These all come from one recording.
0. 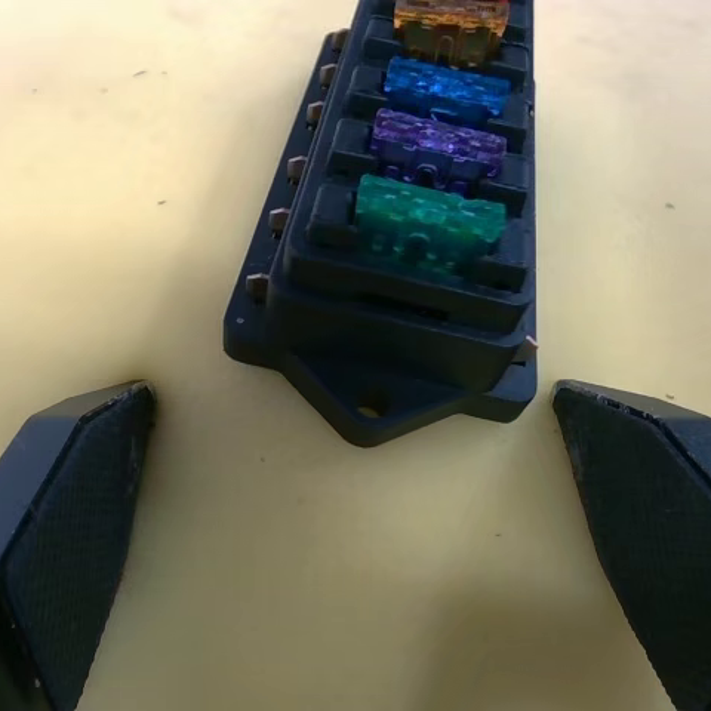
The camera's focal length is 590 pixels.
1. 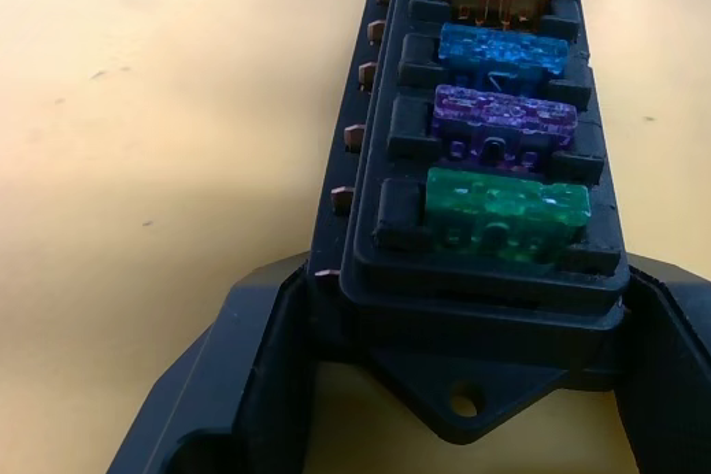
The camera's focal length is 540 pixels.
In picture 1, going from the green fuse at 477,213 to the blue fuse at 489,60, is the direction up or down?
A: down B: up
B: up

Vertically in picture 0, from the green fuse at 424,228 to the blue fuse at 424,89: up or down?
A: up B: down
A: up

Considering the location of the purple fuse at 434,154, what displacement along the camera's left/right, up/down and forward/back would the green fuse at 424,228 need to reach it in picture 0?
right by 0.4 cm, up by 1.5 cm, forward by 1.2 cm

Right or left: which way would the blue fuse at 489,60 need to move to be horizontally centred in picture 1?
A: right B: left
B: left

